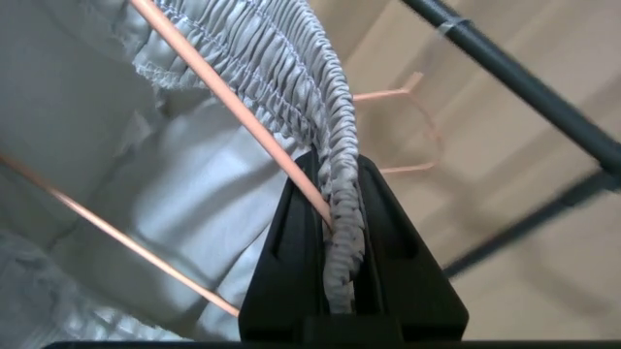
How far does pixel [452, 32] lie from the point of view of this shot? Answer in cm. 28.8
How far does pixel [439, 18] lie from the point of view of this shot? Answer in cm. 28.7
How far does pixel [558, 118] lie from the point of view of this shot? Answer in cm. 26.3
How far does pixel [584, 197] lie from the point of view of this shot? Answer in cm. 29.4
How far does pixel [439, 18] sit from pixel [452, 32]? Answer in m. 0.018
